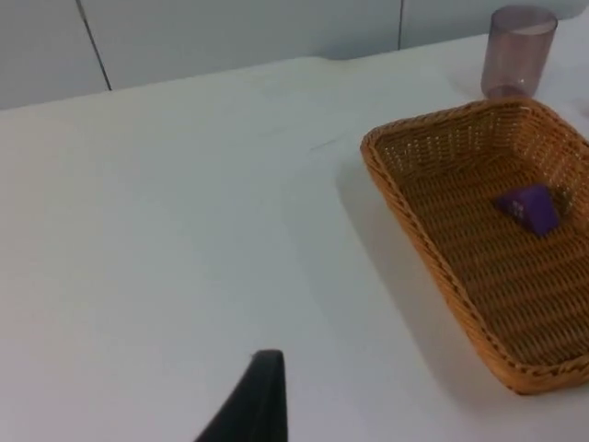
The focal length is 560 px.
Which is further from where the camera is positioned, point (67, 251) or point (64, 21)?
point (64, 21)

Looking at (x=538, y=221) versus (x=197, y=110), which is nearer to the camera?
(x=538, y=221)

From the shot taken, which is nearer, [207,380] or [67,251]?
[207,380]

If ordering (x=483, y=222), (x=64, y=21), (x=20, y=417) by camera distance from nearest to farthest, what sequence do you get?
1. (x=20, y=417)
2. (x=483, y=222)
3. (x=64, y=21)

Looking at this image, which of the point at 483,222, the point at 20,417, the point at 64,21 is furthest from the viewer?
the point at 64,21

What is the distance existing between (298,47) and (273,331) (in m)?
0.456

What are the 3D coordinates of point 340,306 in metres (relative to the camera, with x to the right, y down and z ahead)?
(0.037, 0.066, 0.494)

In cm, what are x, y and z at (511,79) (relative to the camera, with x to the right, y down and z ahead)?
(24.2, -17.2, 64.7)

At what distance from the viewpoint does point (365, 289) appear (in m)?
0.505

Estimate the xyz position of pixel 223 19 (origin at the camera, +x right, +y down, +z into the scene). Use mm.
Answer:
(-96, -272, 732)

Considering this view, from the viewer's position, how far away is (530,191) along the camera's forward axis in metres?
0.523

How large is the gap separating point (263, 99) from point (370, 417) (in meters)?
0.441

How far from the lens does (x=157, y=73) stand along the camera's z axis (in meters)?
0.765

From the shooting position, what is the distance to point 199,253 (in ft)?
1.791

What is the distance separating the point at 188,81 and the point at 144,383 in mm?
449

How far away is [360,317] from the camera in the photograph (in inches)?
19.10

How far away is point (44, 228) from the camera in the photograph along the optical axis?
58.2 centimetres

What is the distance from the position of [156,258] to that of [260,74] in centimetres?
33.7

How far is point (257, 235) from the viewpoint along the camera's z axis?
1.835 ft

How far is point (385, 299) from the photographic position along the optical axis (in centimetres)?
49.6

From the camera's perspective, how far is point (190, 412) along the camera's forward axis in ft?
1.422

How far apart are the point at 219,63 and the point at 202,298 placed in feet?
1.293

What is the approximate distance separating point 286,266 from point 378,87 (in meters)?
0.318
